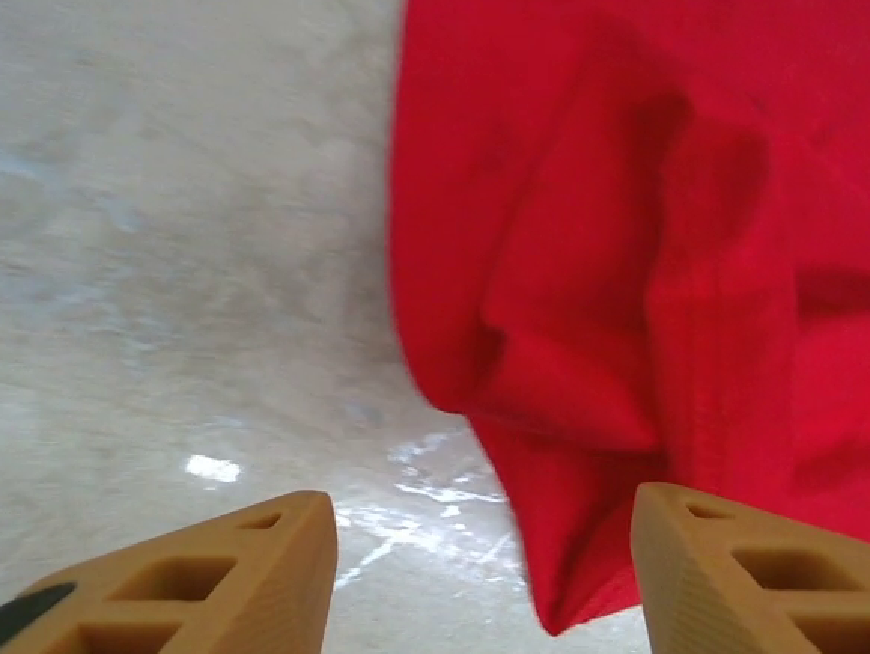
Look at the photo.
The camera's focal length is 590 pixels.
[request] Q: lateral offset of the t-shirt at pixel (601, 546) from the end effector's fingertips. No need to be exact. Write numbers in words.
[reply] right by three centimetres
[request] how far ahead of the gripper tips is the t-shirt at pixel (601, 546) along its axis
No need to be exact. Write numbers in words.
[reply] four centimetres
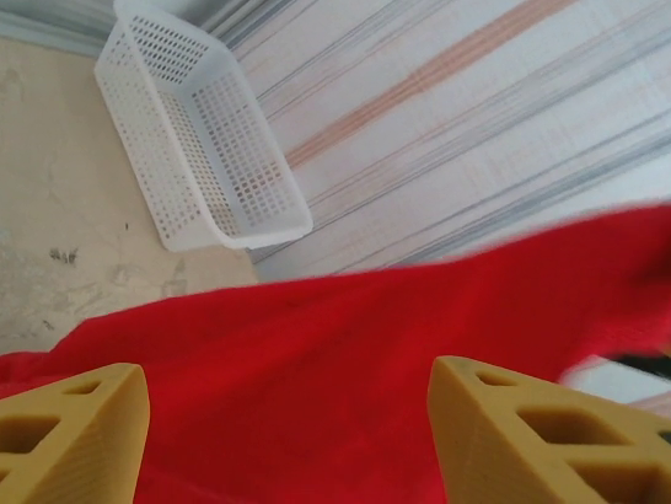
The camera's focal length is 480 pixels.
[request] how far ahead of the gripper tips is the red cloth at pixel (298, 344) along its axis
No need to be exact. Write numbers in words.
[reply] seven centimetres
